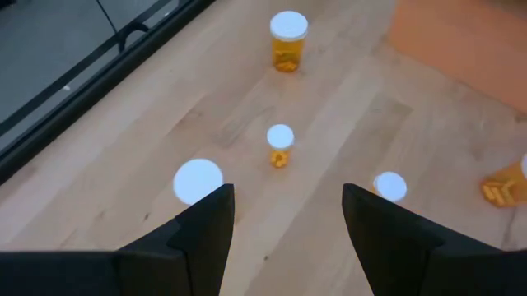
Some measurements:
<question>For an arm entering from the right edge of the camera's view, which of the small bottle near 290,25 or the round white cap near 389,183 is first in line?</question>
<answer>The round white cap.</answer>
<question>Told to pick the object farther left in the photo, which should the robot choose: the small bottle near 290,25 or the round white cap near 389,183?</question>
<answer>The small bottle.</answer>
